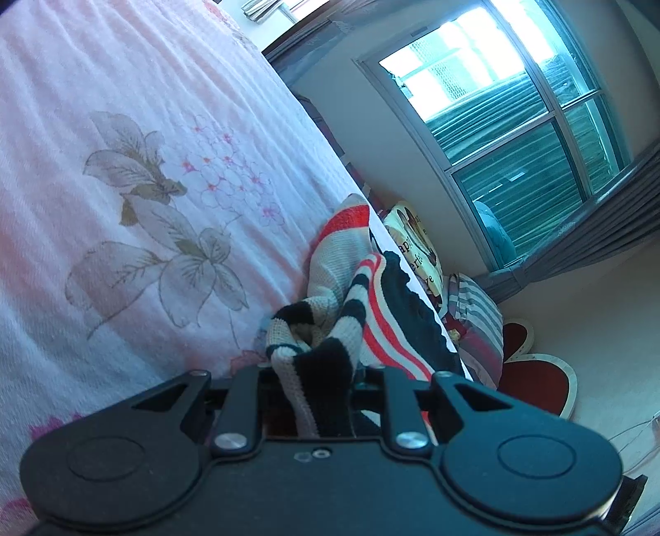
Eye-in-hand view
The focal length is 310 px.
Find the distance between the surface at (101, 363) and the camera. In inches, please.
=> Its depth is about 3.0 in.
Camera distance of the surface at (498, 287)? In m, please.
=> Maybe 1.781 m.
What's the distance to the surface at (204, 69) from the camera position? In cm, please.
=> Roughly 19.9 cm from the viewpoint.
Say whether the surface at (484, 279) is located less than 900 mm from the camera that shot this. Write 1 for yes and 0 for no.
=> 0
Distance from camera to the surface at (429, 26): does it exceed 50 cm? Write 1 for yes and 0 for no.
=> 1
